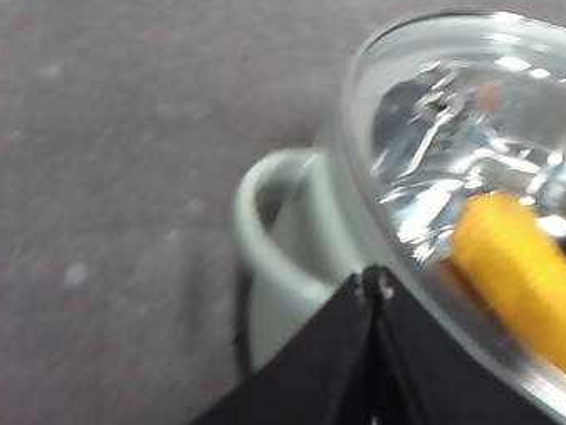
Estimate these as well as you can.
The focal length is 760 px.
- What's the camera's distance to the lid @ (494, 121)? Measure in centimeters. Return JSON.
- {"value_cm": 37.5}
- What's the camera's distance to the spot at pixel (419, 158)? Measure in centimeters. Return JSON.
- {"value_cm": 36.0}
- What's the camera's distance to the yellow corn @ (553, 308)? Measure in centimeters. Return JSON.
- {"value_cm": 31.8}
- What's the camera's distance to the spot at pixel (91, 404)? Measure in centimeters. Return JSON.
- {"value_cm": 32.6}
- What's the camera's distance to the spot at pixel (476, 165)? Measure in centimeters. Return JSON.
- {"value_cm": 38.2}
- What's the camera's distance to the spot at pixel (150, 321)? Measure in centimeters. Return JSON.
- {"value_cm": 36.0}
